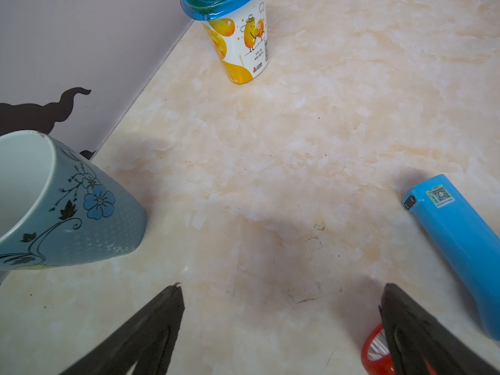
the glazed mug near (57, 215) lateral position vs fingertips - 13.4 centimetres left.
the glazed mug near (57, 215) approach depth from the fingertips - 4.3 centimetres.
